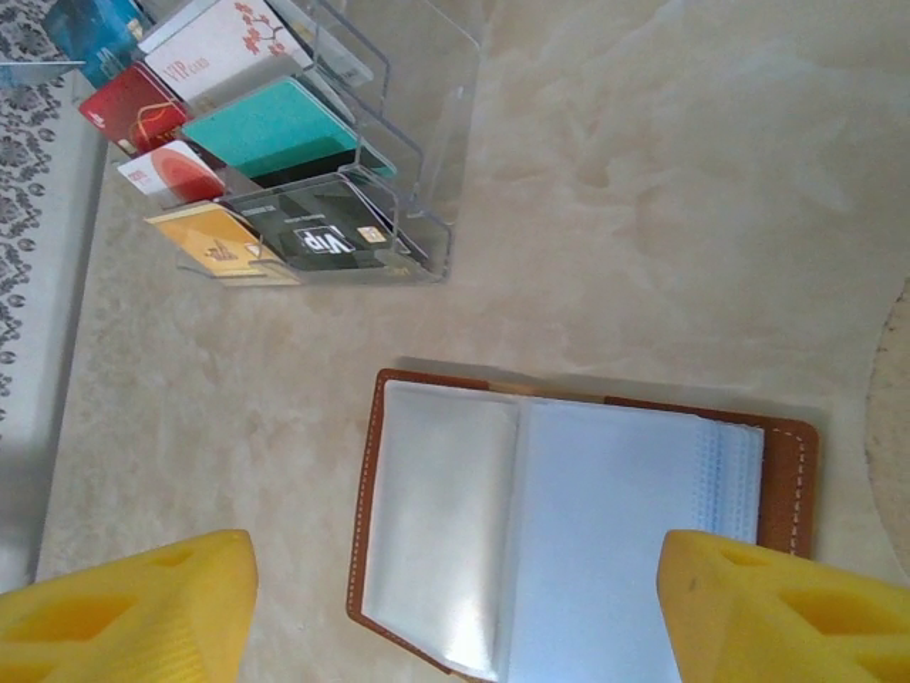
- The card holder at column 597, row 539, left or right of the fingertips, and how much? No need to be exact.
- right: 41mm
- What's the approach distance from the fingertips to the card holder at column 597, row 539? No need to be exact.
- 52mm
